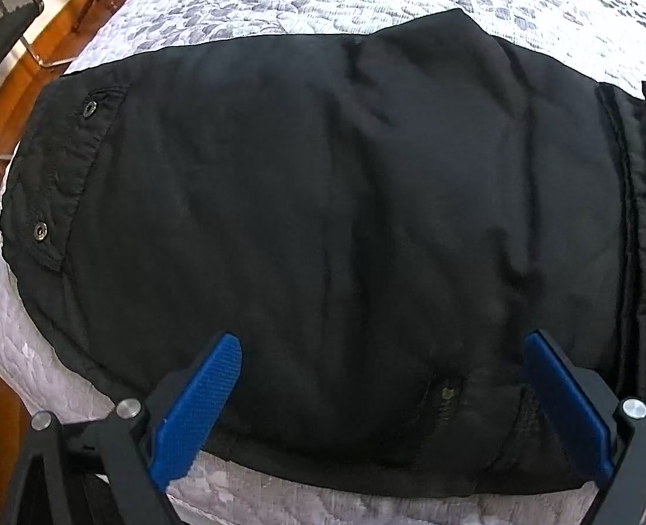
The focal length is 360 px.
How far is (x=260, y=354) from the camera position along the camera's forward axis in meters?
0.140

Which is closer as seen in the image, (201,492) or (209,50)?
(201,492)

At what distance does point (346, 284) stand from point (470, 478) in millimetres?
101

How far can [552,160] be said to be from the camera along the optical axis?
0.140 meters

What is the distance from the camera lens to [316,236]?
14.3 centimetres

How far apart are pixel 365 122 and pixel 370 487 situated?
16.3 centimetres

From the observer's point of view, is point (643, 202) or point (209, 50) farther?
point (209, 50)

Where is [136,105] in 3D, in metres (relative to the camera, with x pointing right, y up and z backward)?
(-0.114, 0.087, -0.176)

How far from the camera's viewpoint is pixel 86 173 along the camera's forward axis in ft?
0.568

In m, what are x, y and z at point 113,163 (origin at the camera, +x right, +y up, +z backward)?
(-0.119, 0.051, -0.170)

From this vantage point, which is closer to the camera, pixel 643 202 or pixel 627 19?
pixel 643 202

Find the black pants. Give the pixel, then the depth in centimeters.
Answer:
[356, 216], 14.1 centimeters

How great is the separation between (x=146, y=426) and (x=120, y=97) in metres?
0.195

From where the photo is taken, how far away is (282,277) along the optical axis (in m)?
0.143

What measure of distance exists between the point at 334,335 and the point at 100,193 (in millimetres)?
147

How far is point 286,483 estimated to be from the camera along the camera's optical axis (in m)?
0.154

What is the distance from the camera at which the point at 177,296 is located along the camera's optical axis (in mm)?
151

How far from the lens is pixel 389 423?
0.127 metres
